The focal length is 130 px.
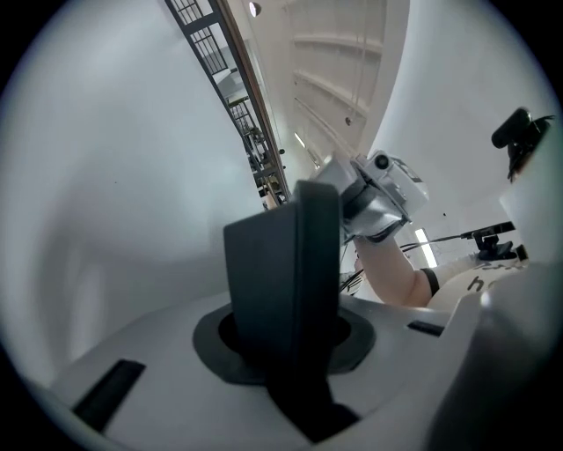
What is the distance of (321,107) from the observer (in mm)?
3541

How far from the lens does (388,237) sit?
14.0 cm

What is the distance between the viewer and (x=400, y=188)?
0.406 ft

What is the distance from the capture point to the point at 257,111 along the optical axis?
2.510ft

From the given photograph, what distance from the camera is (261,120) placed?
0.827 m

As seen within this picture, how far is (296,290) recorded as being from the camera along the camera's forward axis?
0.189 feet

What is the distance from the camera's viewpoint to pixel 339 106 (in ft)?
9.337
